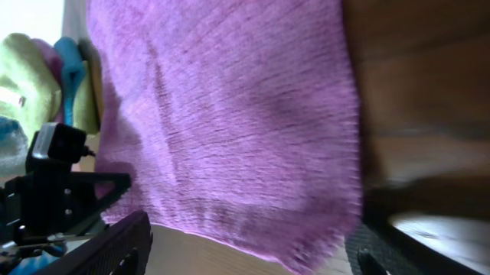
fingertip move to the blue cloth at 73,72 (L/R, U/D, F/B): Left 266 millimetres; up 3 millimetres; forward 318 millimetres.
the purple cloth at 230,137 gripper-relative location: Left 7 millimetres; up 13 millimetres; forward 53 millimetres.
